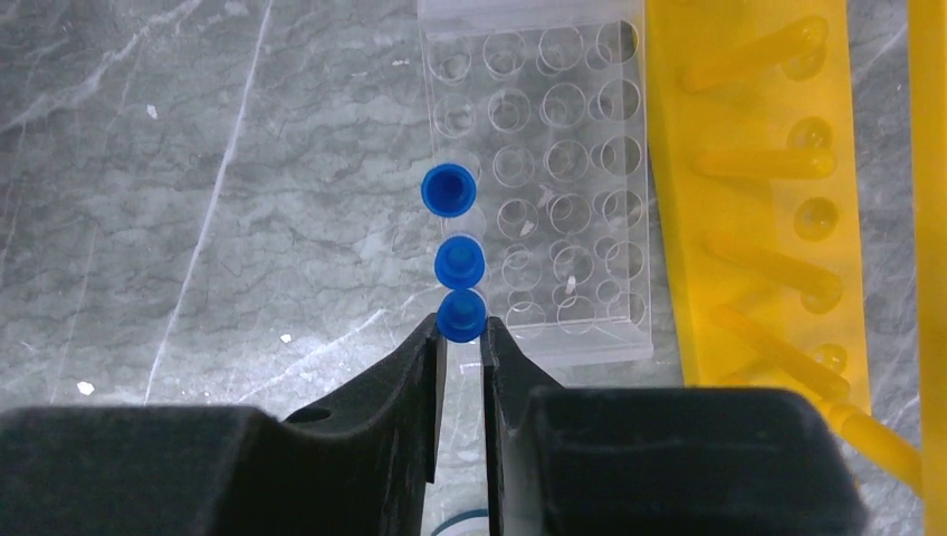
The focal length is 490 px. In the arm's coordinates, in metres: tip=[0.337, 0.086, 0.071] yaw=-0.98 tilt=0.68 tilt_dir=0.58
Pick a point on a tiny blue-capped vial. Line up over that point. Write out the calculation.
Tiny blue-capped vial: pixel (448, 184)
Where the gripper would land: (463, 326)
Error right in the picture ≈ -0.003 m
Error up in the picture ≈ 0.044 m
Picture right, in the arm's axes = (cos(yaw), sin(yaw)) = (cos(-0.98), sin(-0.98)) = (0.557, -0.830)
Picture up, in the arm's axes = (-sin(yaw), cos(yaw)) = (0.830, 0.557)
Move = error right × picture right + error up × picture up = -0.003 × (0.557, -0.830) + 0.044 × (0.830, 0.557) = (0.035, 0.027) m
Target = tip + move = (0.337, 0.086) + (0.035, 0.027) = (0.372, 0.113) m
Length of the move = √(0.035² + 0.027²) = 0.044 m
Lined up to begin with (within 0.02 m)? 0.044 ≥ 0.02, so no
